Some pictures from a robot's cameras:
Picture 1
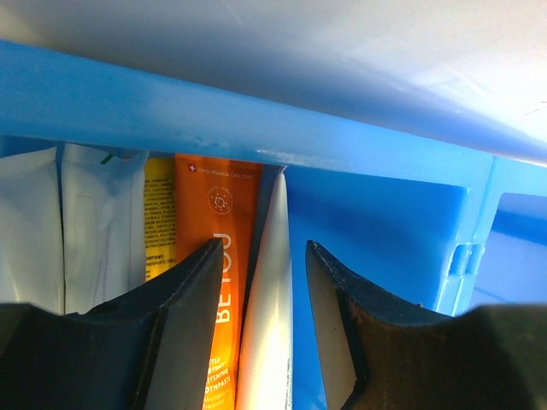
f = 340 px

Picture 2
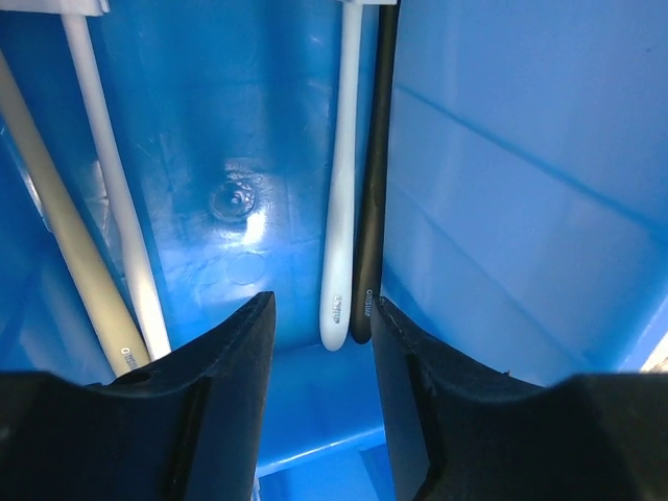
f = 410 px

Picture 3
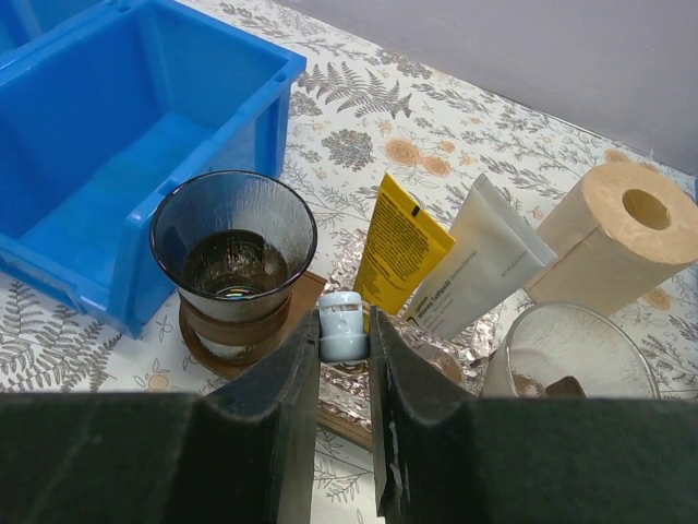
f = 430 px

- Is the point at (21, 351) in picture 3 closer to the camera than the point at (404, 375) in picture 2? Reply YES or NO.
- NO
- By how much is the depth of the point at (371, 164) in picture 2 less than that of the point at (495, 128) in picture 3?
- 36.5 cm
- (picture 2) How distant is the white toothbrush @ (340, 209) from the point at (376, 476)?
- 14.5 cm
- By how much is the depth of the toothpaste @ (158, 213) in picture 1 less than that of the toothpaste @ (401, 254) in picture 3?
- 5.8 cm
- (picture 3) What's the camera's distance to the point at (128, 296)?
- 25.6 cm
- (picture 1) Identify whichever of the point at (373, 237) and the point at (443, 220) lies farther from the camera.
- the point at (373, 237)
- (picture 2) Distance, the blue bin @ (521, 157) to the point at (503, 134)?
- 0.8 cm
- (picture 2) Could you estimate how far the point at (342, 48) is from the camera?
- 13.4 cm
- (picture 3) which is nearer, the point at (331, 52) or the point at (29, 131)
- the point at (29, 131)
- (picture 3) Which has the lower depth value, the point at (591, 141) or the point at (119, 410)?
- the point at (119, 410)
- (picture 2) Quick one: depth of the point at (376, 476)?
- 21.4 cm
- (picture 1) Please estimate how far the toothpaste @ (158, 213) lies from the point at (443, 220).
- 11.4 cm
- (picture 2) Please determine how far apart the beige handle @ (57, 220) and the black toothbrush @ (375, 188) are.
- 11.4 cm
